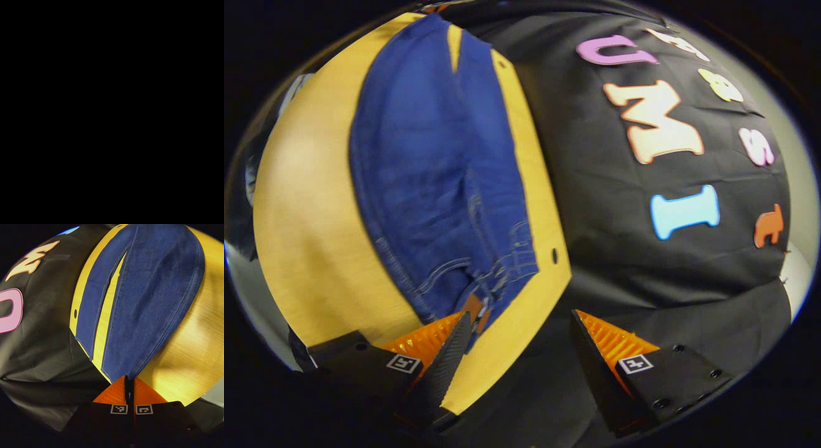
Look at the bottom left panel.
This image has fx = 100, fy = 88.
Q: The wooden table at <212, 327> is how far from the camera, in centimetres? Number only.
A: 7.7
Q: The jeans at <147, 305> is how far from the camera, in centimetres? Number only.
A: 15.1
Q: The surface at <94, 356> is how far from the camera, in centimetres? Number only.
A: 36.3
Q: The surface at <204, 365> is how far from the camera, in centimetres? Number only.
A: 8.7
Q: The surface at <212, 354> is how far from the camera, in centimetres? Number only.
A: 7.8
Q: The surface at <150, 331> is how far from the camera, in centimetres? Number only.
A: 14.9
